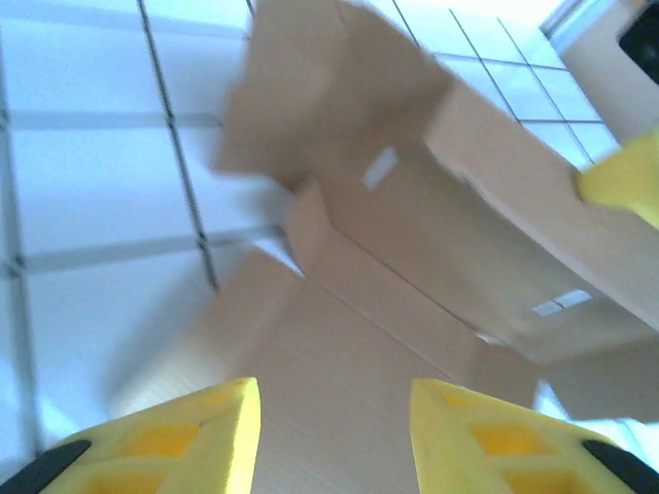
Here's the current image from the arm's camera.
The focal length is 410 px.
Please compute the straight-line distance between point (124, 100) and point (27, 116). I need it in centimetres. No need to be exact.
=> About 6 centimetres, straight-line.
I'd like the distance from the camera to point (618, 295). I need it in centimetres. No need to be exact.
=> Point (618, 295) sits about 18 centimetres away.
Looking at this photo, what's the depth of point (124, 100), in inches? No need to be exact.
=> I'd say 11 inches.
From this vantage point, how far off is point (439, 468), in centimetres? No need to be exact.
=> Depth: 7 centimetres.
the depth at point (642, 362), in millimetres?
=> 259 millimetres, roughly.
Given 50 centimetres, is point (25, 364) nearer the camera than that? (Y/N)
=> Y
